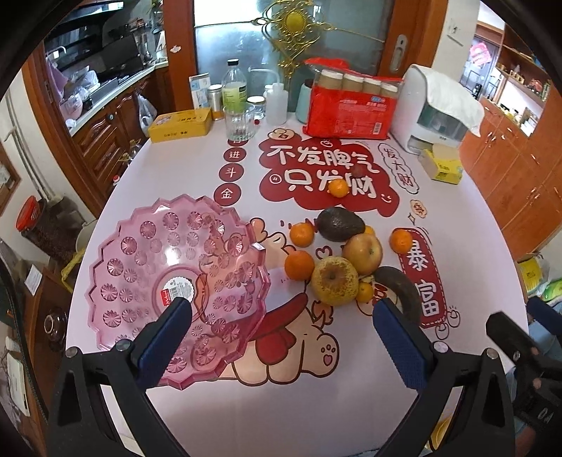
By how much does the camera's distance to the surface at 384,146 exceed its distance to the surface at 161,267? (Unit: cm) Answer: ~26.8 centimeters
Estimate the distance between the camera and the surface at 189,63. (Unit: cm) Answer: ~47.6 centimeters
Q: distance between the surface at 217,392 and the surface at 104,327? (Unit: cm) Answer: ~18.4 centimeters
What's the distance to the surface at 355,77 from the camera position? (Unit: cm) Answer: ~42.8 centimeters
